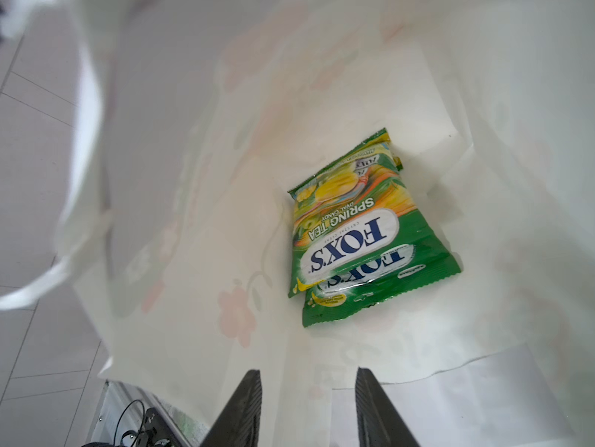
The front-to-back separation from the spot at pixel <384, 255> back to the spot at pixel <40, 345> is 30.1 centimetres.
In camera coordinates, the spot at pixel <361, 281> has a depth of 21.7 centimetres.
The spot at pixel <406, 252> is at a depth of 19.7 centimetres.
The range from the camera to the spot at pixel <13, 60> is 46.0 centimetres.
